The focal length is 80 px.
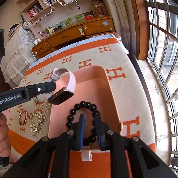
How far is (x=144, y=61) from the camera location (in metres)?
0.671

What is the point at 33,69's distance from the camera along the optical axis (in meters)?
0.479

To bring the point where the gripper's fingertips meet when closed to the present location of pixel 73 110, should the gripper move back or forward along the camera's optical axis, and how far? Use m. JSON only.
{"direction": "forward", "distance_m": 0.051}

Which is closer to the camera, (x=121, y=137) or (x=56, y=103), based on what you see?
(x=121, y=137)

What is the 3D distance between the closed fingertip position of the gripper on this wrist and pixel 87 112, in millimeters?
49

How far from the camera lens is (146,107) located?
14.4 cm

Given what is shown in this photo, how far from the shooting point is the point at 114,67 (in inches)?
9.34

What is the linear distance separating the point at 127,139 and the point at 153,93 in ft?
1.964

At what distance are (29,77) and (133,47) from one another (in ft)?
3.272

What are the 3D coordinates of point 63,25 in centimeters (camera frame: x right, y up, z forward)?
(-44.8, 111.5, 110.6)

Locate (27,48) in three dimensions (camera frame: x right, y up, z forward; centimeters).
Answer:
(-100.8, 68.4, 97.2)

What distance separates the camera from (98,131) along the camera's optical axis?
0.080m

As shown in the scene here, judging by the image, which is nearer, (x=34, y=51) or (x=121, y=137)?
(x=121, y=137)

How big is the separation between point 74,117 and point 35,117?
0.161 m

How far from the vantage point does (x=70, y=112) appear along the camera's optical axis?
178 mm

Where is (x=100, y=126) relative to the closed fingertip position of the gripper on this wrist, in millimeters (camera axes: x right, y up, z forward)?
(10, 4, -43)

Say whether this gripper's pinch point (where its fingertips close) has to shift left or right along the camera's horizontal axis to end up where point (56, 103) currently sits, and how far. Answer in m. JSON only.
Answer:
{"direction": "left", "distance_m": 0.056}

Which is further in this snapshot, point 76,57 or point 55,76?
point 76,57

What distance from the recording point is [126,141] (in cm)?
6.2

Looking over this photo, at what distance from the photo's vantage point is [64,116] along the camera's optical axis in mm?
188

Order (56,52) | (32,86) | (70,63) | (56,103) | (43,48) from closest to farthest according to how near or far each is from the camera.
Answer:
(32,86)
(56,103)
(70,63)
(56,52)
(43,48)

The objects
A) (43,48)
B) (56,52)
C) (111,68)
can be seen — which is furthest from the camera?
(43,48)

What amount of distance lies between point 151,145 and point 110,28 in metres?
0.995

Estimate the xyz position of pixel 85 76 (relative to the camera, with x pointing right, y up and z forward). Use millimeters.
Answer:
(-10, 34, 220)

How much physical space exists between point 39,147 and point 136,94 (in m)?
0.195

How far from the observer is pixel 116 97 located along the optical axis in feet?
0.597

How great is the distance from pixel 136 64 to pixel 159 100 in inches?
17.27
